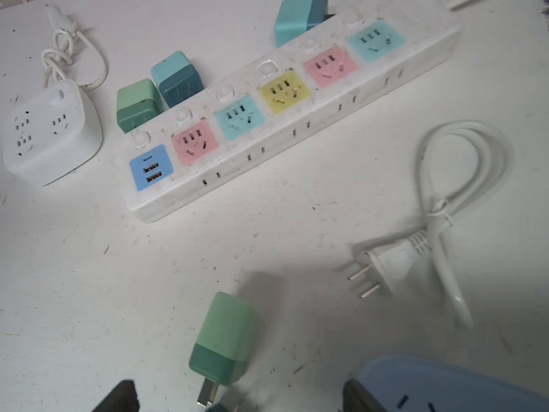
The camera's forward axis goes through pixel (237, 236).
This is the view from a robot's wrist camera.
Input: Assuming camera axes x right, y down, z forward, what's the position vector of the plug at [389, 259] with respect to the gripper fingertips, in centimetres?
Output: [9.7, -3.7, 8.0]
